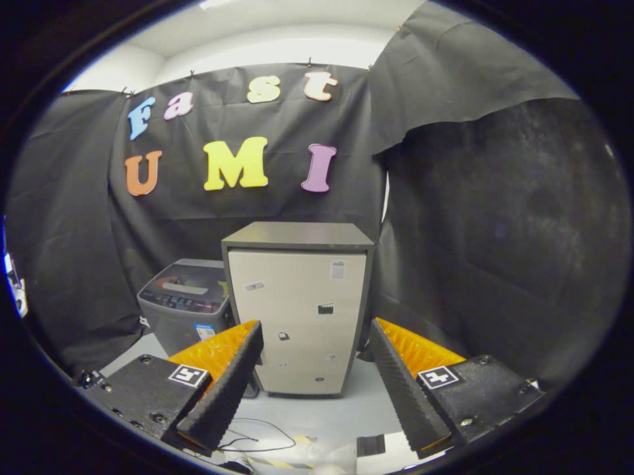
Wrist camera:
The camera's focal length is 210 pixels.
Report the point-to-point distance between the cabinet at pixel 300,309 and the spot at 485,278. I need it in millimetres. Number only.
514

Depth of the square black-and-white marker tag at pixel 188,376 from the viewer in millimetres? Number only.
59

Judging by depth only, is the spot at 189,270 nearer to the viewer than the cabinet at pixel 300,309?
no

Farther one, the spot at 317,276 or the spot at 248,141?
spot at 248,141

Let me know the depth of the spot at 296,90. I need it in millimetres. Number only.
924

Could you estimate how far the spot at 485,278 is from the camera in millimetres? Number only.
414

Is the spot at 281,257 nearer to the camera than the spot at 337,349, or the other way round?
spot at 281,257

